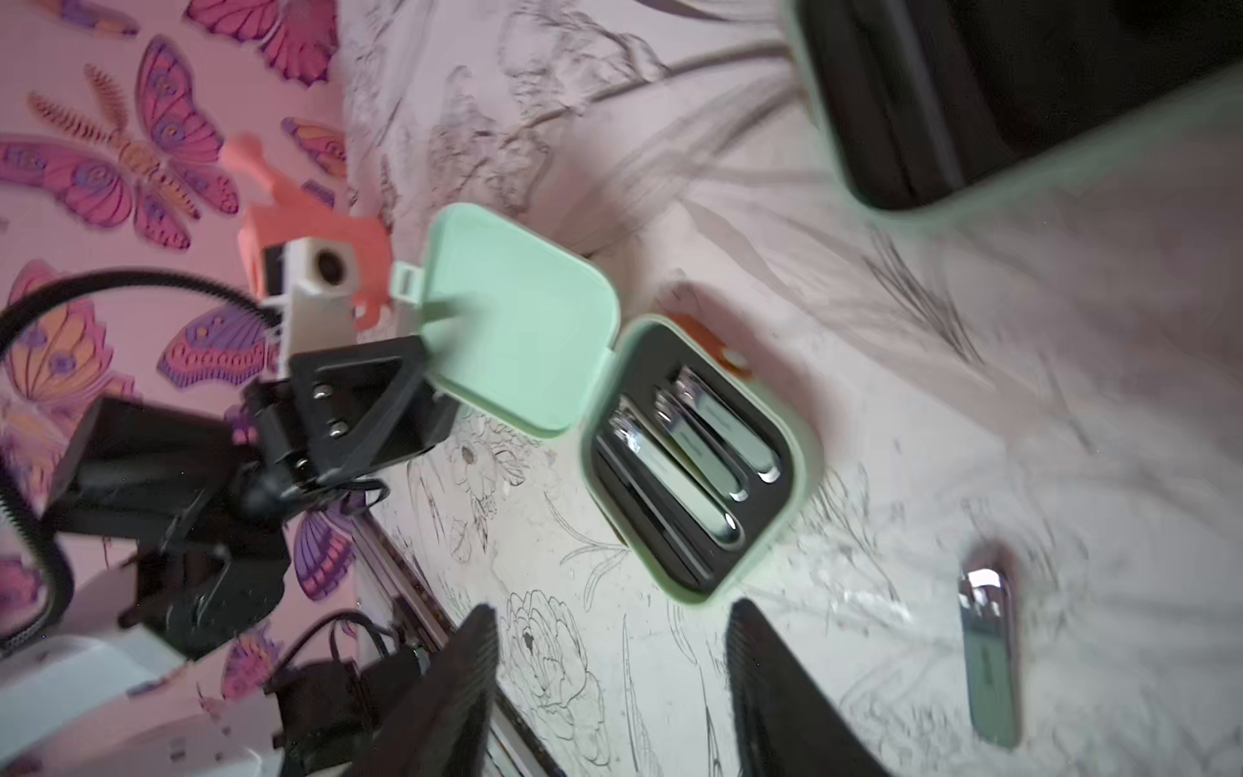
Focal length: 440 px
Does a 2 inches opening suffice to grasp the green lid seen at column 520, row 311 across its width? no
